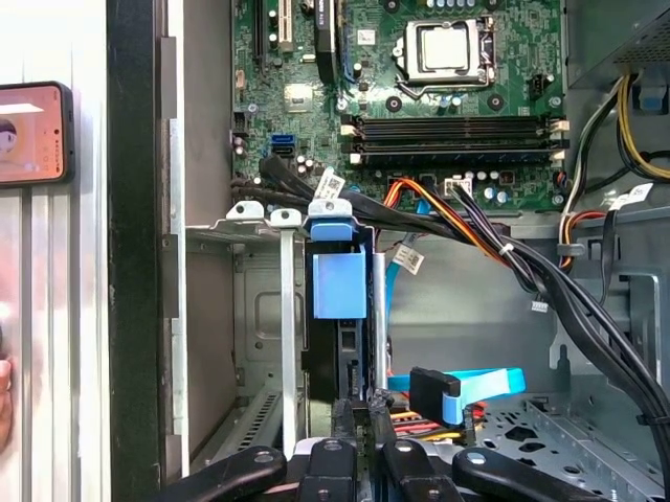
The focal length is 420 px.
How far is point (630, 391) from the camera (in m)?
0.19
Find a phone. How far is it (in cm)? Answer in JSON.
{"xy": [36, 110], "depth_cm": 31.6}
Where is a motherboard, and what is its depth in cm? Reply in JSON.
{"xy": [438, 93], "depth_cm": 30.3}
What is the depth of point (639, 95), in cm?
30.9
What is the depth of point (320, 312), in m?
0.17
